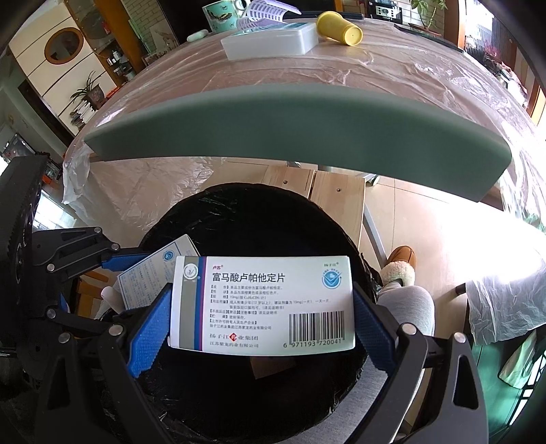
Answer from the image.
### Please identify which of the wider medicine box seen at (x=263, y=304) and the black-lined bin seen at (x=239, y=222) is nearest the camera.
the wider medicine box

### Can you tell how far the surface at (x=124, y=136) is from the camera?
about 113mm

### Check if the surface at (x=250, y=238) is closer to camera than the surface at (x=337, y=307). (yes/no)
no

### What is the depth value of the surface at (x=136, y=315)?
about 75mm

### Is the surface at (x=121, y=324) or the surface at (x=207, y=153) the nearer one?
the surface at (x=121, y=324)

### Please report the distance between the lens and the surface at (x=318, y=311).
about 95mm

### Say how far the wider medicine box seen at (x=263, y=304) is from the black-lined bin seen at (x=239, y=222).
about 144mm

